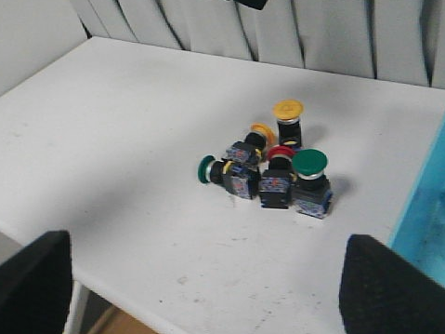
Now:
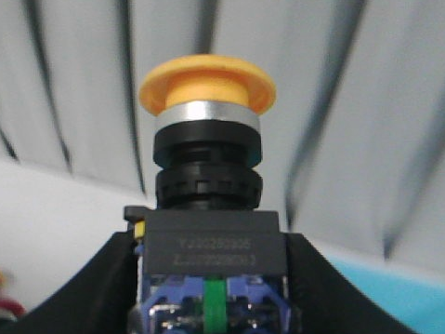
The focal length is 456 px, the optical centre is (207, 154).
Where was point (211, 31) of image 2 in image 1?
out of view
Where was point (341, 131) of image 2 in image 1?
out of view
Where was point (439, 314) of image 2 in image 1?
out of view
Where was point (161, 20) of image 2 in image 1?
out of view
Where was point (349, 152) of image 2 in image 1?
out of view
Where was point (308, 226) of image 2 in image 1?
out of view
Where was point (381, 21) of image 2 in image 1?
out of view
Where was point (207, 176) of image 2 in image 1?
moved
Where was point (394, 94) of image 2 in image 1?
out of view
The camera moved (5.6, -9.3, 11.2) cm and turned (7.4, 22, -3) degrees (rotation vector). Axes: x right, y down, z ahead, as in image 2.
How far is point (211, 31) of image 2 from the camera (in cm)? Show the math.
Match in image 1: out of view, so can't triangulate
Estimated depth ≈ 46.4 cm
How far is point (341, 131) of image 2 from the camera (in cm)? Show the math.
Match in image 1: out of view, so can't triangulate
Estimated depth ≈ 45.4 cm
